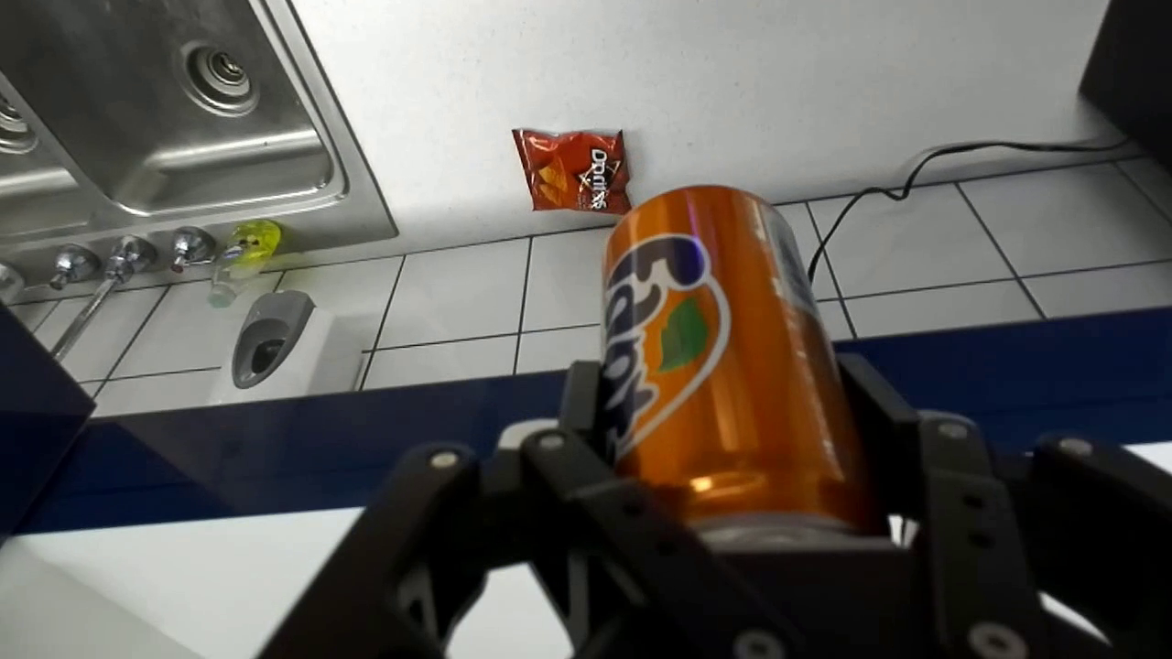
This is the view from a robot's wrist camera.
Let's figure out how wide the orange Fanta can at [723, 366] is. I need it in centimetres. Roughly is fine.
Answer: 5cm
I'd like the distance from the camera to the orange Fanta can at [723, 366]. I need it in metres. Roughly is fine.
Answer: 0.13m
